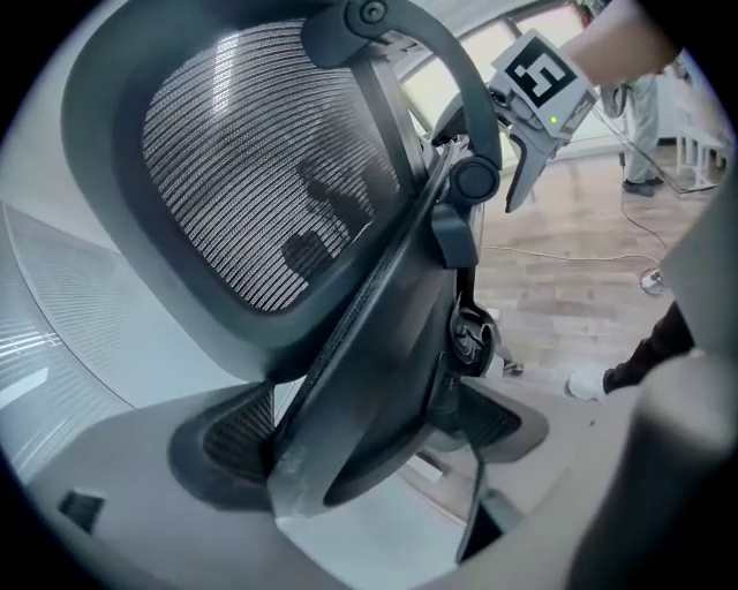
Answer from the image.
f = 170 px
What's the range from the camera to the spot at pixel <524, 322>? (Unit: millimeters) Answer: 797 mm.
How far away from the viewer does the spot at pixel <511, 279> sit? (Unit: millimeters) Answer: 983 mm.
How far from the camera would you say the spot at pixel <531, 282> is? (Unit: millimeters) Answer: 881 mm.
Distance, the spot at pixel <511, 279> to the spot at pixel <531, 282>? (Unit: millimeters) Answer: 132 mm.
